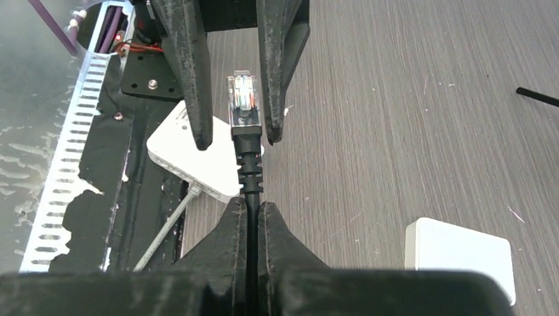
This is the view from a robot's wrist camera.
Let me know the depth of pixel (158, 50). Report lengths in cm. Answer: approximately 41.6 centimetres
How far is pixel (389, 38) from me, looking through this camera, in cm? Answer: approximately 52.8 centimetres
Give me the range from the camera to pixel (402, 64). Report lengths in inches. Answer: approximately 20.0 inches
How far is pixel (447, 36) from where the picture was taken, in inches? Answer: approximately 21.9 inches
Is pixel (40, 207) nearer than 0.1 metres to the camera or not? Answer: nope
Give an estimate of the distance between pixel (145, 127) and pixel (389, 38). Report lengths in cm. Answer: approximately 35.7 centimetres
